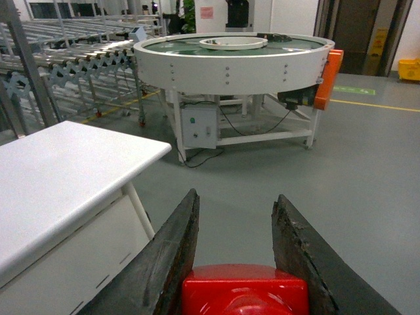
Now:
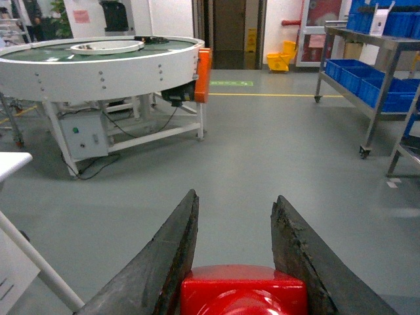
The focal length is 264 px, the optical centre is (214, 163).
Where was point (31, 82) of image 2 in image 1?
[165, 72]
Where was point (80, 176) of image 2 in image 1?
[187, 163]
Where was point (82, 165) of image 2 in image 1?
[190, 153]
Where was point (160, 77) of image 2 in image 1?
[284, 77]
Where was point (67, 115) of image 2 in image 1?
[188, 105]
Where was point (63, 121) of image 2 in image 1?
[183, 110]
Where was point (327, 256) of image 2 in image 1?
on the gripper
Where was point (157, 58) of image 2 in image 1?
[284, 58]
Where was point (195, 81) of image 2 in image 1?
[318, 85]
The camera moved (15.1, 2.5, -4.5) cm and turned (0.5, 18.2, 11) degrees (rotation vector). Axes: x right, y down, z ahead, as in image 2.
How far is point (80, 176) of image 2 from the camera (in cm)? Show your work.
Match in image 1: (187, 163)
Lens distortion: small
Corrected for the turn = (187, 163) rotated by (-0.5, -18.2, -11) degrees = (98, 180)
Parallax in x = 98 - 80 = 18 px
Pixels from centre = 98 - 214 = -116 px
Depth = (focal length · move right - pixels from centre · move ahead) / parallax = (264 · 15.1 - (-116) · (-4.5)) / 18 = (3986.4 - 522) / 18 = 3464.4 / 18 = 192.5 cm
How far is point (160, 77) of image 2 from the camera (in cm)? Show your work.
Match in image 1: (284, 77)
Lens distortion: small
Corrected for the turn = (284, 77) rotated by (-0.5, -18.2, -11) degrees = (182, 78)
Parallax in x = 182 - 160 = 22 px
Pixels from centre = 182 - 214 = -32 px
Depth = (focal length · move right - pixels from centre · move ahead) / parallax = (264 · 15.1 - (-32) · (-4.5)) / 22 = (3986.4 - 144) / 22 = 3842.4 / 22 = 174.7 cm
